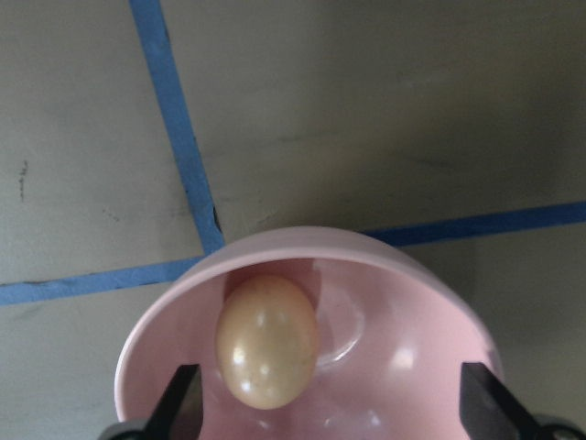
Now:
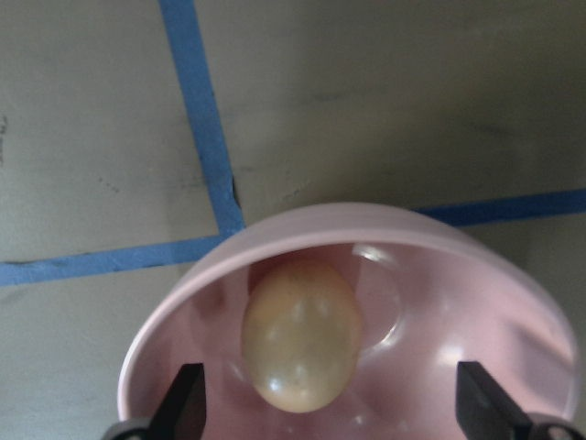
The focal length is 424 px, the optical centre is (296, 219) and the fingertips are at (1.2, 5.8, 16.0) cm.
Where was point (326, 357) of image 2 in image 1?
[287, 359]
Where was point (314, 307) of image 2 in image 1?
[276, 314]
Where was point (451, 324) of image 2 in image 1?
[403, 333]
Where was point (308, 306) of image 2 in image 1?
[270, 314]
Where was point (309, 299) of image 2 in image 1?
[272, 307]
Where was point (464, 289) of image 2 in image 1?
[408, 300]
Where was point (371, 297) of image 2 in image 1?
[334, 307]
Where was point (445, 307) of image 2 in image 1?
[396, 318]
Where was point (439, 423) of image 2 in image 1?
[398, 420]
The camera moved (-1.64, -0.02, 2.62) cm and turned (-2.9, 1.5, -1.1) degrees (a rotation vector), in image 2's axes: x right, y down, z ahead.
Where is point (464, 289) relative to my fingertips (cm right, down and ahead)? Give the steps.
Same point in image 1: (408, 300)
Lens distortion: small
Corrected for the turn = (408, 300) rotated by (2.9, -1.5, 1.1) degrees = (394, 279)
Shift in x = 394 - 464 = -70 px
Pixels from centre = 394 - 296 = 98 px
Depth = (focal length * move right - pixels from centre * move ahead) / shift = (424 * (-1.64) - 98 * 2.62) / (-70) = (-695.36 - 256.76) / (-70) = -952.12 / (-70) = 13.6 cm
Right of the camera = (x - centre x) * depth / focal length = (464 - 296) * 13.6 / 424 = 5.4 cm
Down from the camera = (y - centre y) * depth / focal length = (289 - 219) * 13.6 / 424 = 2.2 cm
From the fingertips = (right, down, depth) - fingertips = (5.4, 2.2, 13.6) - (1.2, 5.8, 16.0) = (4.2, -3.6, -2.4) cm
Is that point where the fingertips would close? no
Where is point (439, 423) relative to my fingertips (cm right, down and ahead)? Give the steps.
Same point in image 1: (398, 420)
Lens distortion: small
Corrected for the turn = (398, 420) rotated by (2.9, -1.5, 1.1) degrees = (381, 395)
Shift in x = 381 - 439 = -58 px
Pixels from centre = 381 - 296 = 85 px
Depth = (focal length * move right - pixels from centre * move ahead) / shift = (424 * (-1.64) - 85 * 2.62) / (-58) = (-695.36 - 222.7) / (-58) = -918.06 / (-58) = 15.8 cm
Right of the camera = (x - centre x) * depth / focal length = (439 - 296) * 15.8 / 424 = 5.3 cm
Down from the camera = (y - centre y) * depth / focal length = (423 - 219) * 15.8 / 424 = 7.6 cm
From the fingertips = (right, down, depth) - fingertips = (5.3, 7.6, 15.8) - (1.2, 5.8, 16.0) = (4.1, 1.8, -0.2) cm
Is that point where the fingertips would close? maybe
